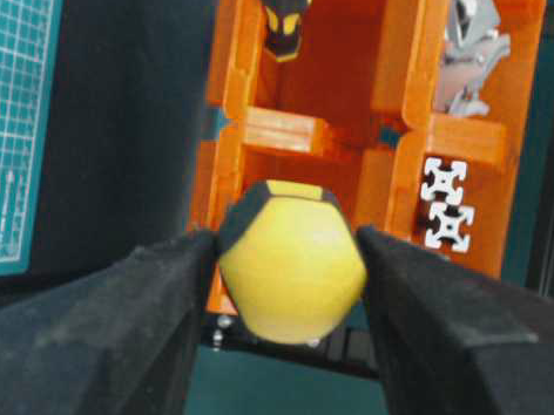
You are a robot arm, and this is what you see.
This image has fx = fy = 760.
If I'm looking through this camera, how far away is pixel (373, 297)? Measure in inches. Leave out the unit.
5.4

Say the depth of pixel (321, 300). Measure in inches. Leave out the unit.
5.5

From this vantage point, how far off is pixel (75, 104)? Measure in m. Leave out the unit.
0.523

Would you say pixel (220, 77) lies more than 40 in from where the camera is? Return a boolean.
False

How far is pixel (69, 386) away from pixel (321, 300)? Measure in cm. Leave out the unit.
6.8

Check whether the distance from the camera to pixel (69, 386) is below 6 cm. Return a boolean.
False

